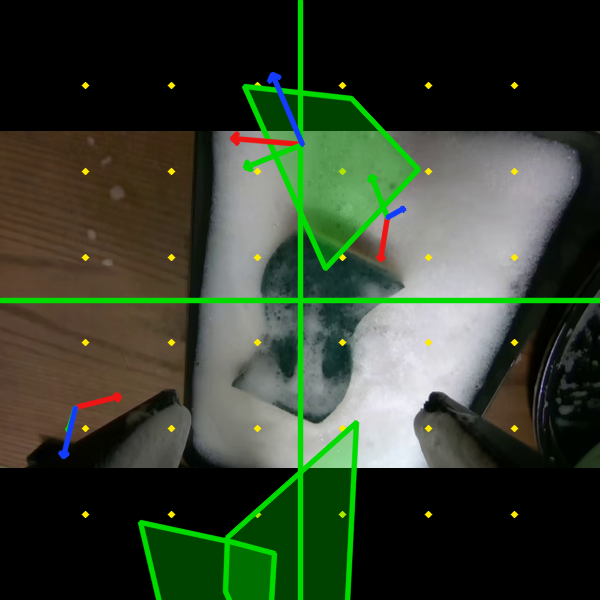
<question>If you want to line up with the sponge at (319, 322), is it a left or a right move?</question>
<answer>Right.</answer>
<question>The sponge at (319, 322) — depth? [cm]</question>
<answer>19.9 cm.</answer>
